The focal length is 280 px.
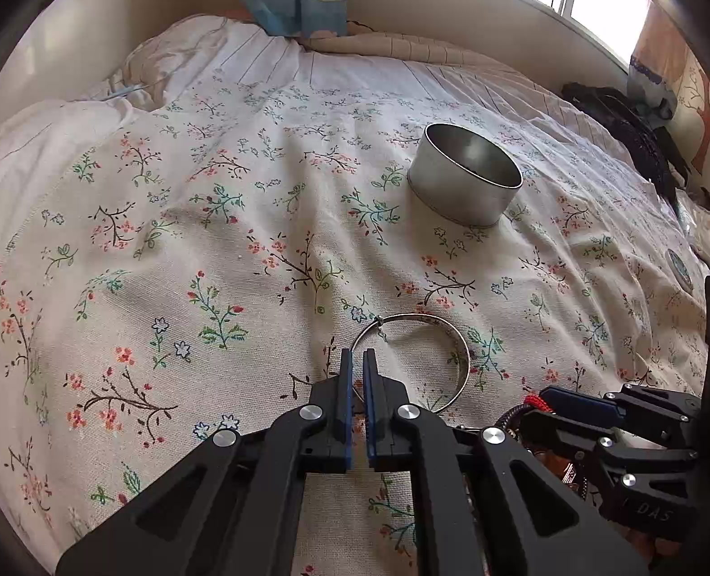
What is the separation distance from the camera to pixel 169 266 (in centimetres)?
14.2

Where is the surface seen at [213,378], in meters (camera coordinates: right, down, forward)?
(-0.073, 0.047, 0.126)

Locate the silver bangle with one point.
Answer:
(417,359)

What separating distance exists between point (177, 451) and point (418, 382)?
12.9cm

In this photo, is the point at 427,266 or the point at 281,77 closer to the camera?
the point at 427,266

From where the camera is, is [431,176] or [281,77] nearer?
[431,176]

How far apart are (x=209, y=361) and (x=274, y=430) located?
82 millimetres

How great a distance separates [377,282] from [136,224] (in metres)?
0.20

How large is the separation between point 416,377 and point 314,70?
64.4 centimetres

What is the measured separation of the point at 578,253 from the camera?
21.7 cm

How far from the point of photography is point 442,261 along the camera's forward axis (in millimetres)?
189

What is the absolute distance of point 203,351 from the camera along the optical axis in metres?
0.13

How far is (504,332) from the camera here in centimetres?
16.2

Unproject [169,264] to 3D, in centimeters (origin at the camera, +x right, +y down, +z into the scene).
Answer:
(-11.4, -1.5, 14.3)

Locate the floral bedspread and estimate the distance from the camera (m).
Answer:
(196, 246), 0.167 m

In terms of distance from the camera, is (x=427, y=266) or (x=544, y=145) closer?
(x=427, y=266)

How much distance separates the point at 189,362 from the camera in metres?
0.12

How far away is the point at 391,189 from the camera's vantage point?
0.23 meters

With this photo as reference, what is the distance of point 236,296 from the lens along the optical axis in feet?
0.53
